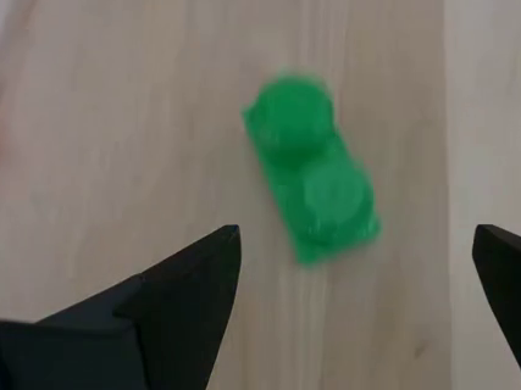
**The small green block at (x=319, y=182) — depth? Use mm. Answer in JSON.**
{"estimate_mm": 123}

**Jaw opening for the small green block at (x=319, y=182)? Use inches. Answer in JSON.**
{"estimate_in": 1.2}

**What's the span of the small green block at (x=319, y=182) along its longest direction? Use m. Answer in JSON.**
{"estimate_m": 0.064}

